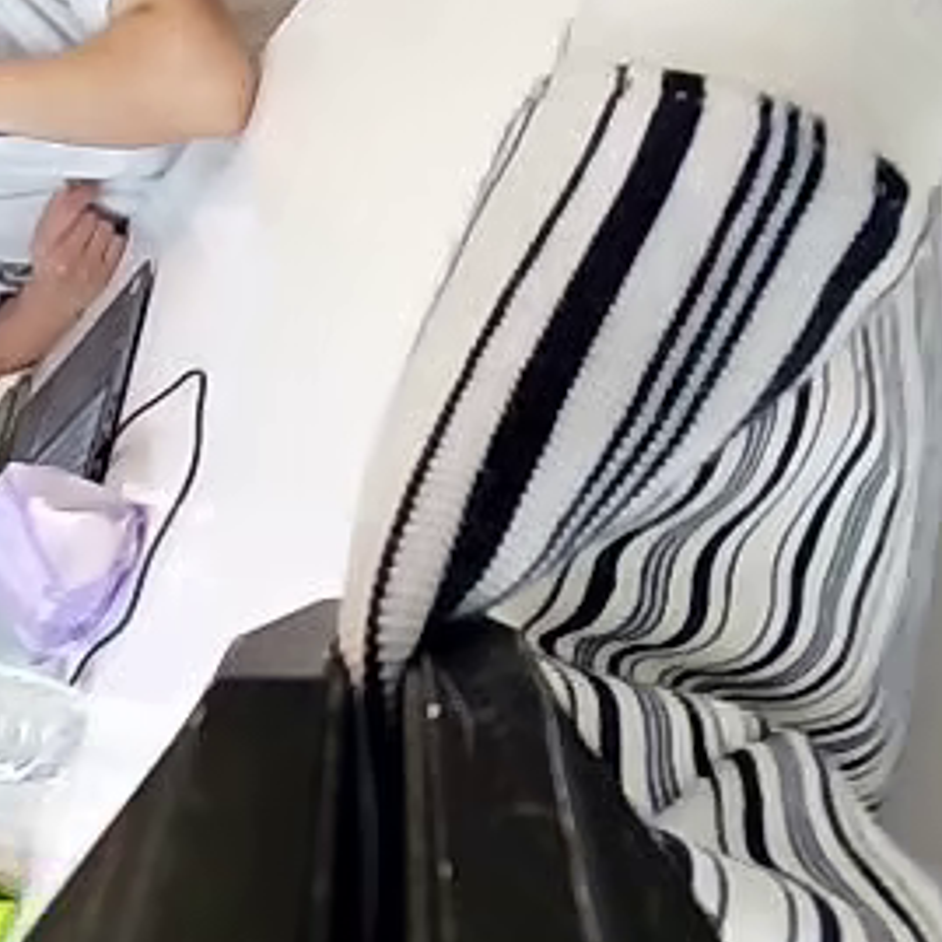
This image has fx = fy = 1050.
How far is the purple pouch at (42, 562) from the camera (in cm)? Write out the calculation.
Physical span ≈ 10.1 cm
Opposite edges: (12, 623), (82, 482)
Apparent span = √((82 - 12)² + (623 - 482)²) = 157 px
Depth = focal length × physical span / apparent span = 1050 × 10.1 / 157 = 67.5 cm
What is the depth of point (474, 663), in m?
0.07
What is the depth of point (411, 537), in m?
0.08
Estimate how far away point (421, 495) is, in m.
0.08
